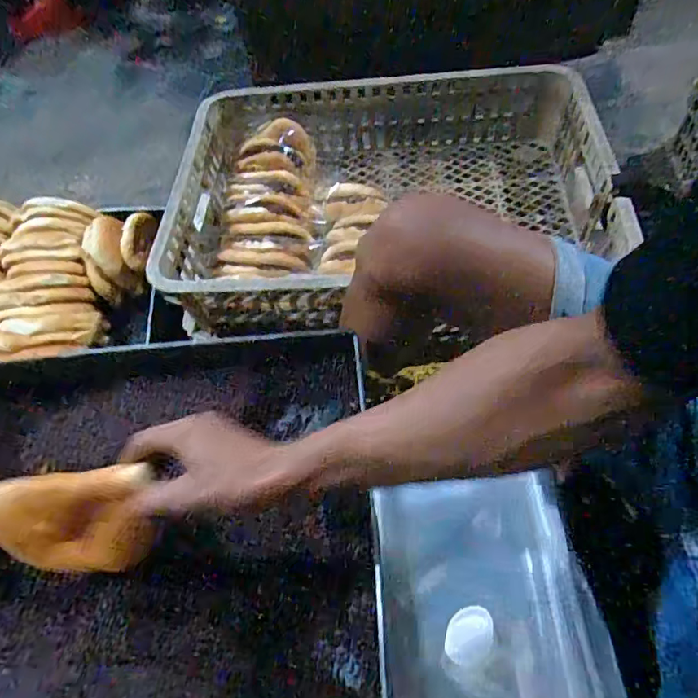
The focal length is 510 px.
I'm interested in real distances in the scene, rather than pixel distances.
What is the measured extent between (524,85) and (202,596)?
0.796 meters

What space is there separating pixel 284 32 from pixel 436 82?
0.244 m

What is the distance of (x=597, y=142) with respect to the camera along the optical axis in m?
0.682

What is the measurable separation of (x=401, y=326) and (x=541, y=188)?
1.002 feet

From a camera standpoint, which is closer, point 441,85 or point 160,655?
point 160,655

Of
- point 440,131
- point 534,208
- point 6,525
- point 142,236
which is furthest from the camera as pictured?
point 142,236

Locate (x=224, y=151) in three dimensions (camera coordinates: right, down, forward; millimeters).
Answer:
(-204, -323, 822)

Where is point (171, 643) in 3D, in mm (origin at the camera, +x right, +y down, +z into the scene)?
(-139, 231, 423)

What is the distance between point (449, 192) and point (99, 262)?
2.052ft

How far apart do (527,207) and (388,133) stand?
0.275 meters

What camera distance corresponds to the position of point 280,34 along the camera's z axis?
766 millimetres

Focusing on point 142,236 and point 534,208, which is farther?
point 142,236

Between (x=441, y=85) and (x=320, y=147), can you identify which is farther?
(x=320, y=147)

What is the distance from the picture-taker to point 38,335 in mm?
837

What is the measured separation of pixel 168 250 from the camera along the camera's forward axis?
70.0 cm

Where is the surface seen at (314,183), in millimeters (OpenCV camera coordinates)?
(-57, -276, 839)

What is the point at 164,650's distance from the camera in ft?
1.387

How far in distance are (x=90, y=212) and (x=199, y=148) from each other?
30.0 centimetres

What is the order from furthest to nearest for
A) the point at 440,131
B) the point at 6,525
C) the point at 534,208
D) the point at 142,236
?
the point at 142,236 → the point at 440,131 → the point at 534,208 → the point at 6,525

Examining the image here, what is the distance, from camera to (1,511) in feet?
1.306

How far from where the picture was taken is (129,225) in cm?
94.2

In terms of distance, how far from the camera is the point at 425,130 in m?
0.861

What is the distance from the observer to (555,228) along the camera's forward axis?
774mm
